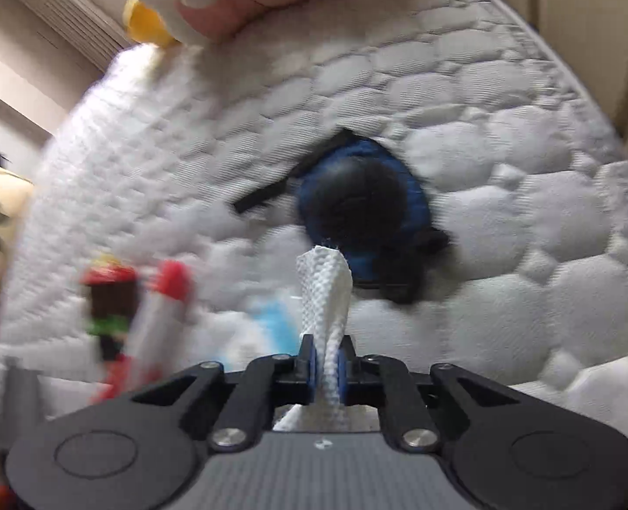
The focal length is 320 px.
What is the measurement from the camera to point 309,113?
314 mm

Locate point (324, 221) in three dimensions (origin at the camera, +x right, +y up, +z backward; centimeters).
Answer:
(0.8, 2.4, -23.6)

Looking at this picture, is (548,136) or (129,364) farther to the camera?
(129,364)

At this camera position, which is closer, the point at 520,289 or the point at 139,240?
the point at 520,289

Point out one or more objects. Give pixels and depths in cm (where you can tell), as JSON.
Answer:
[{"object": "rocket toy", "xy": [157, 316], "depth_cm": 27.5}, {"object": "wipes pack", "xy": [276, 321]}, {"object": "white wipe", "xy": [327, 303], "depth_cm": 13.0}]

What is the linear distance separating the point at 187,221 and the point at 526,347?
33.4 centimetres

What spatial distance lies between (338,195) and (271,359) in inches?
5.95

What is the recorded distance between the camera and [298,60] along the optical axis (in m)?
0.37

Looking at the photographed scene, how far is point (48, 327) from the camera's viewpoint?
46.2cm

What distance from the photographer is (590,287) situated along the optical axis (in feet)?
0.49

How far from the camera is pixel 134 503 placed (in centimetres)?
3.4

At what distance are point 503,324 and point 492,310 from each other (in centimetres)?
1.2

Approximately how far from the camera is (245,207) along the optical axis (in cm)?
28.6

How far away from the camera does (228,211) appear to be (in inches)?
12.33

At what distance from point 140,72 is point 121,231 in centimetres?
62.5

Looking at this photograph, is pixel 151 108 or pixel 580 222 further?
pixel 151 108

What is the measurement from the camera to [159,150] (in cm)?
44.4

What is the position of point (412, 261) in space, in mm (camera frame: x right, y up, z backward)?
(62, -4, -199)
